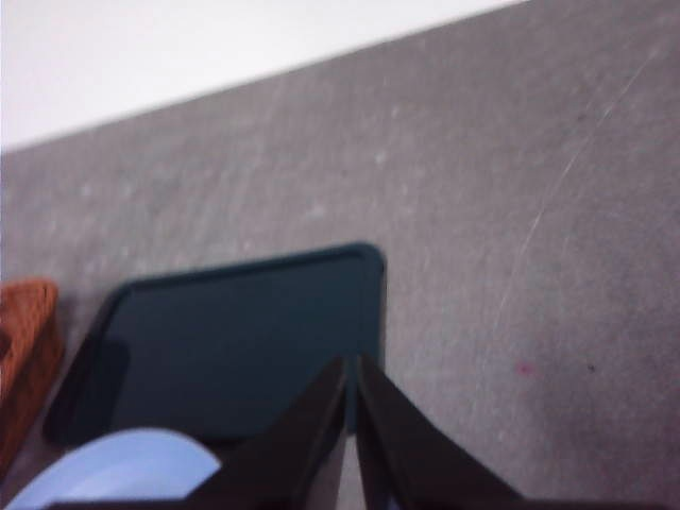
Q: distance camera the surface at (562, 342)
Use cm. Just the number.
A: 30
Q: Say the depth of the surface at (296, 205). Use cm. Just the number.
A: 48
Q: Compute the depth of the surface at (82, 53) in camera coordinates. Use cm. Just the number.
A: 72
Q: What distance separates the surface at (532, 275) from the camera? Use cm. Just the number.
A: 34
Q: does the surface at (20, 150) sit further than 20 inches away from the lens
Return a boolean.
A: true
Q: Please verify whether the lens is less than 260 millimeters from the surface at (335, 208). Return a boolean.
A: false
